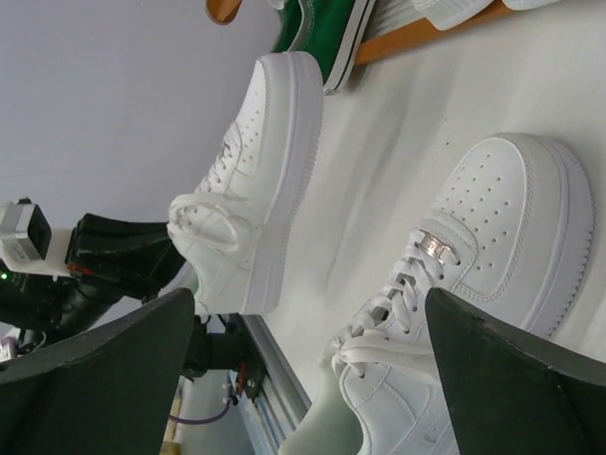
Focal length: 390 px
To line the gripper up with the white sneaker at (229,228), it needs to move 0.077 m to the left.
The approach depth from the fingertips to the white sneaker at (229,228) is about 0.157 m.
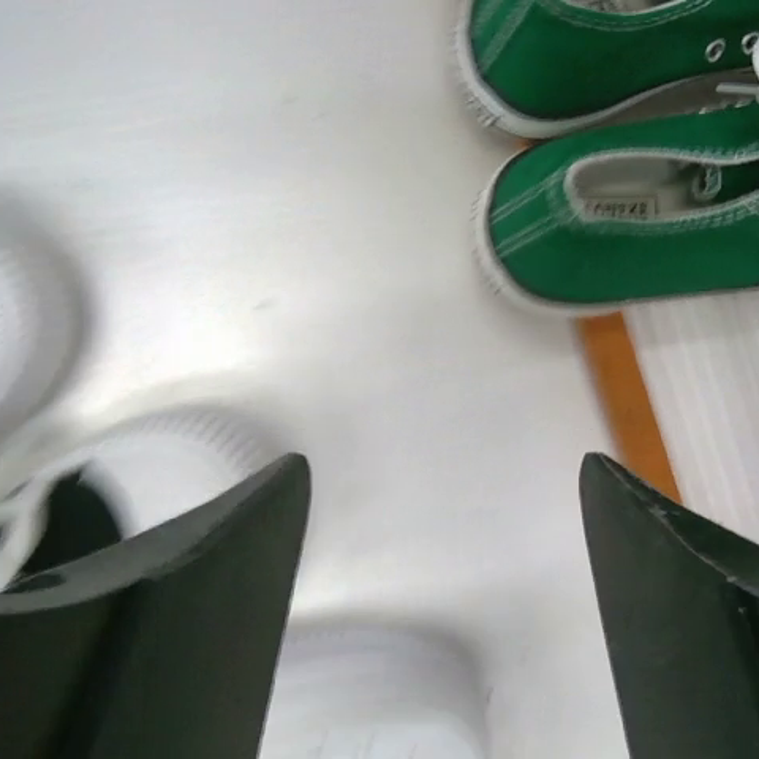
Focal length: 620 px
To line the gripper up with the green shoe at (547,67), it needs to move 0.034 m to the right.
The approach depth from the fingertips to the green shoe at (547,67) is about 0.131 m.
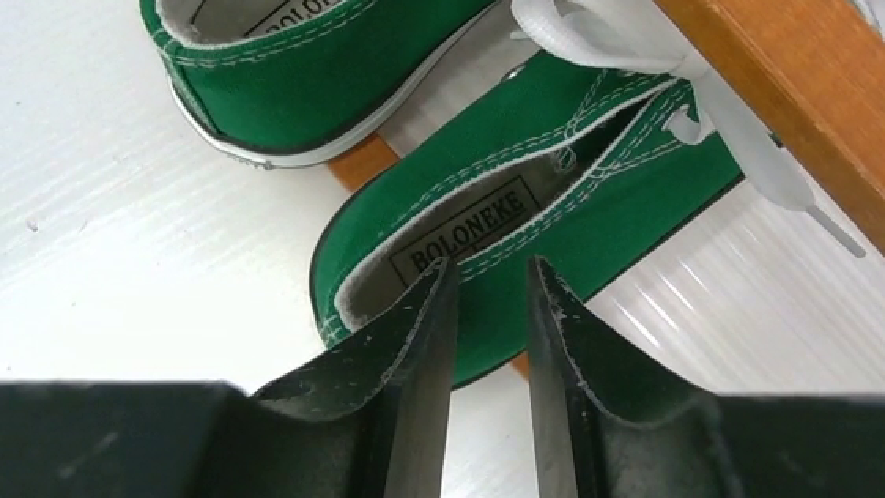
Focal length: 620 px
To line the gripper up with the green shoe at (603,178), it needs to move 0.029 m to the right.
The approach depth from the fingertips to the green shoe at (603,178) is about 0.022 m.
